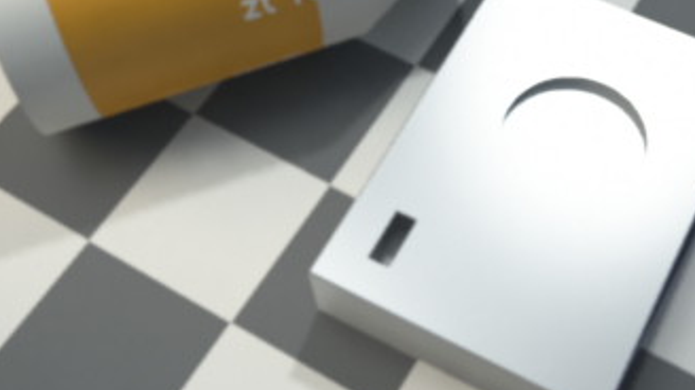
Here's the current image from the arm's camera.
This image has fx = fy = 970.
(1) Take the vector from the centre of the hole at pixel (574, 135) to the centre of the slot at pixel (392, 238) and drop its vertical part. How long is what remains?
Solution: 53 mm
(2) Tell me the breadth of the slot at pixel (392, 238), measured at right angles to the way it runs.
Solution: 6 mm
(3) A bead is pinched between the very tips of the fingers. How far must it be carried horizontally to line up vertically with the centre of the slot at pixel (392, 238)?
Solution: 86 mm
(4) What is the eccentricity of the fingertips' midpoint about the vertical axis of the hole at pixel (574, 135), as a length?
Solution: 121 mm
